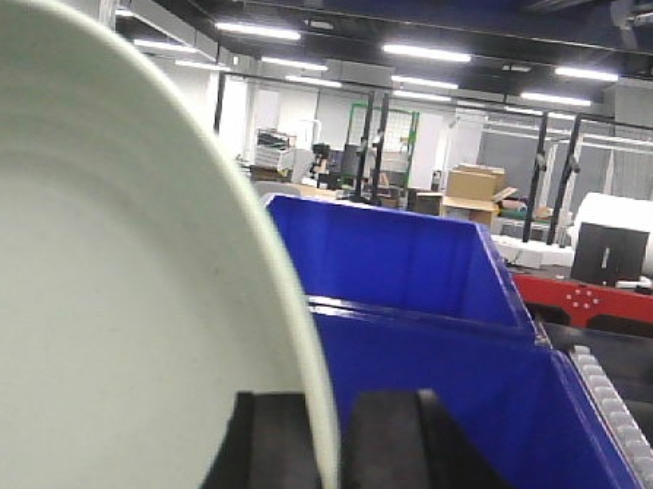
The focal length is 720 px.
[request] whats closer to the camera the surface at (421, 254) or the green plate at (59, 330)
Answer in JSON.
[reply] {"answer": "green plate at (59, 330)"}
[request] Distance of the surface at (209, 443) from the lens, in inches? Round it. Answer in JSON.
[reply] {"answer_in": 6}
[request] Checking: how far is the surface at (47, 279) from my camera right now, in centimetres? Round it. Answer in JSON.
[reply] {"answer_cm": 17}
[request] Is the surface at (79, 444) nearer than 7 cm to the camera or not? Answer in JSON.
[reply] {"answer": false}
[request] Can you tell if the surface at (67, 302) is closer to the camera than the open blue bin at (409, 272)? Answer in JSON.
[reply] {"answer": true}
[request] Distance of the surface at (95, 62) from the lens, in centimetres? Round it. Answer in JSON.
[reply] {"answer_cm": 15}
